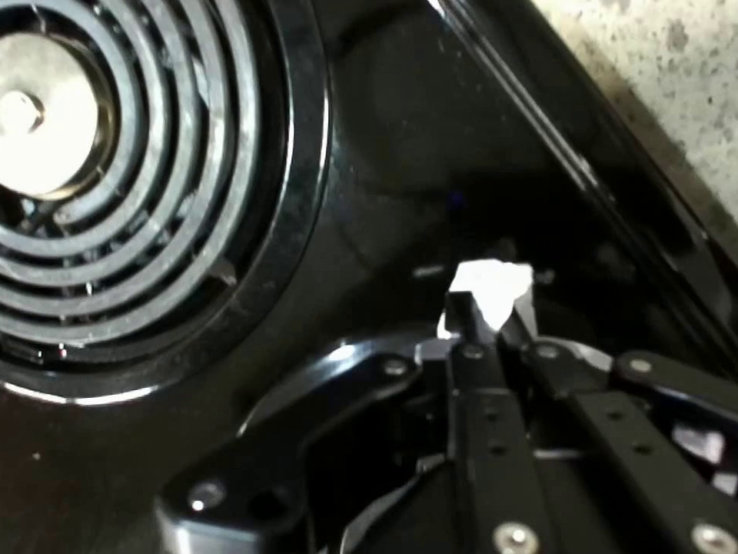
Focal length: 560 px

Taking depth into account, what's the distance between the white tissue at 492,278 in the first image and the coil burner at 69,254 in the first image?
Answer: 172 millimetres.
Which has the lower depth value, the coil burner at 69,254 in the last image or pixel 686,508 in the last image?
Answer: Pixel 686,508 in the last image.
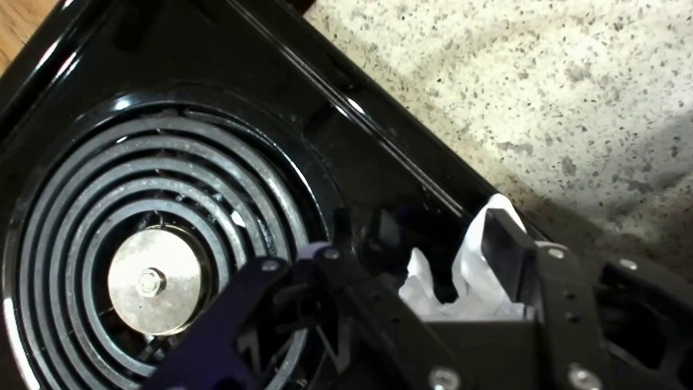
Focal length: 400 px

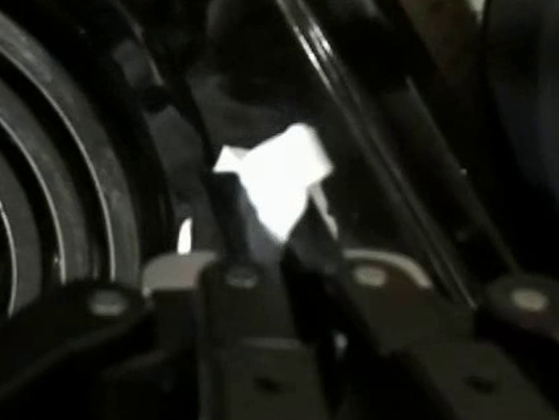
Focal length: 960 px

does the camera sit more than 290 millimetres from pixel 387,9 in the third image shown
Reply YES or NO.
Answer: NO.
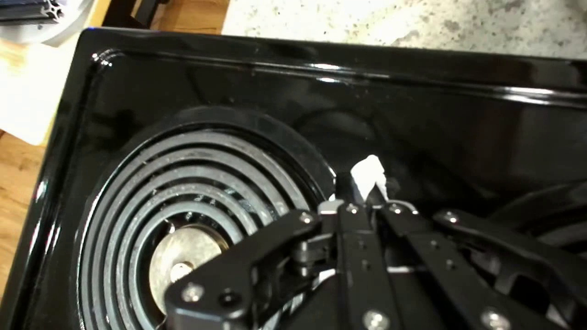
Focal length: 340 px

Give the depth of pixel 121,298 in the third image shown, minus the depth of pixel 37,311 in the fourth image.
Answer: -164 millimetres.
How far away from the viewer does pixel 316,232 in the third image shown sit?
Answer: 155 millimetres.
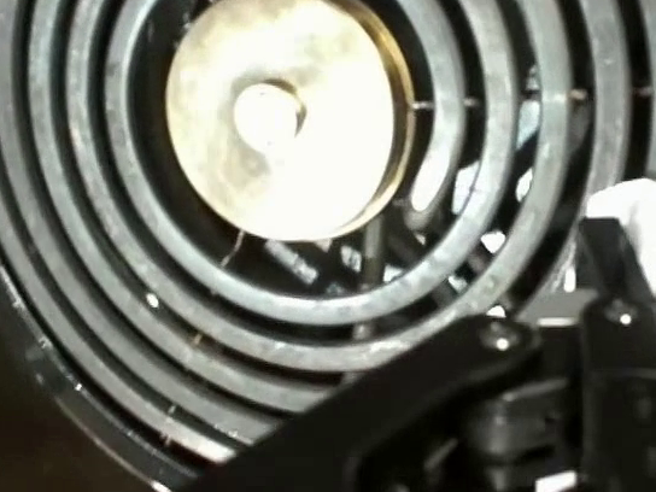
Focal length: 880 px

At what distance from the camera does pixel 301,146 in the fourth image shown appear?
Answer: 212 millimetres.
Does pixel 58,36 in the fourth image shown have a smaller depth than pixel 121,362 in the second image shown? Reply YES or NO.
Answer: NO.
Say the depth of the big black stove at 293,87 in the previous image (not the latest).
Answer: 223 millimetres.
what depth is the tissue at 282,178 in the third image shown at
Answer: 165 millimetres.
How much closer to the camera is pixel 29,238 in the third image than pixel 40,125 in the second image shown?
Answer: 45 millimetres.
